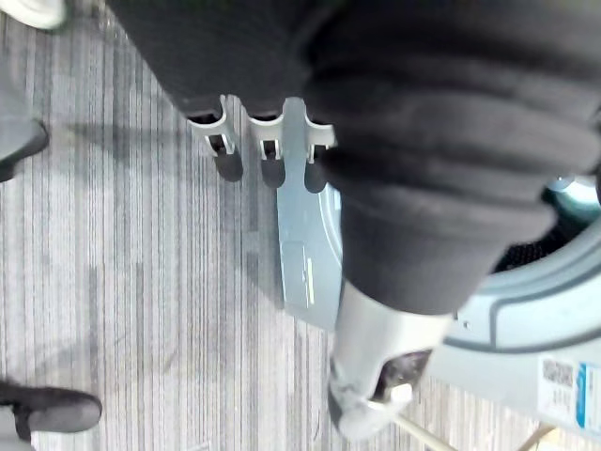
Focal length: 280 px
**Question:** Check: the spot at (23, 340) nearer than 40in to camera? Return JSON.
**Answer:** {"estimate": true}

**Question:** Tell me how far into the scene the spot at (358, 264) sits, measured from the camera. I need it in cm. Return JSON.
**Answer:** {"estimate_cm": 7.4}

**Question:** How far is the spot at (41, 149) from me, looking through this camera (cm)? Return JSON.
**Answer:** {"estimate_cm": 45.6}

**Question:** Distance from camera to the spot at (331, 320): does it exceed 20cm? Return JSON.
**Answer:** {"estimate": true}

